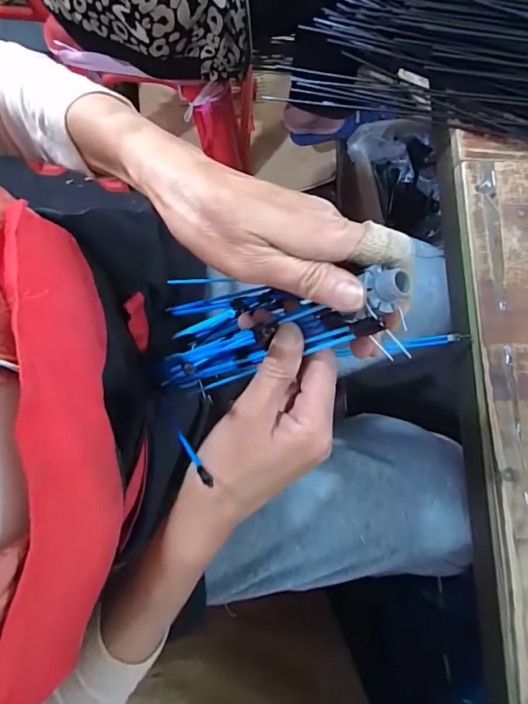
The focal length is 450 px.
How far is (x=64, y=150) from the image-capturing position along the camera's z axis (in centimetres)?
28.9

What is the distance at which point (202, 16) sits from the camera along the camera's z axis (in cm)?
55.5

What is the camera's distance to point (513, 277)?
1.213 feet

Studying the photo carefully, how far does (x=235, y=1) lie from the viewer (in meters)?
0.546

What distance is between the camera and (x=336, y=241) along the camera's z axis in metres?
0.209

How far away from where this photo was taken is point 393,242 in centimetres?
21.4

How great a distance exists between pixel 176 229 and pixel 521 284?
297 millimetres

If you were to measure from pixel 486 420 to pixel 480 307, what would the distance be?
88 mm

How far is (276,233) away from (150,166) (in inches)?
3.26

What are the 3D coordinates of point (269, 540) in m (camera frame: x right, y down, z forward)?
(0.005, 0.150, 0.435)

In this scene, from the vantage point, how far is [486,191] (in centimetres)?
37.7

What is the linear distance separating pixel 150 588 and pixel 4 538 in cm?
9.8

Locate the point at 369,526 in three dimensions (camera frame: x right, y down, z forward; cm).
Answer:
(9.0, 13.5, 42.3)

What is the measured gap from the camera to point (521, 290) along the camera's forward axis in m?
0.369

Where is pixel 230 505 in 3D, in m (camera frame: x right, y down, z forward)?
(-0.018, 0.076, 0.270)

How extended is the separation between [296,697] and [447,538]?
27.3cm

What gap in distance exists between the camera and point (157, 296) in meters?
0.453

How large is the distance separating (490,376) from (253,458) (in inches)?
8.41
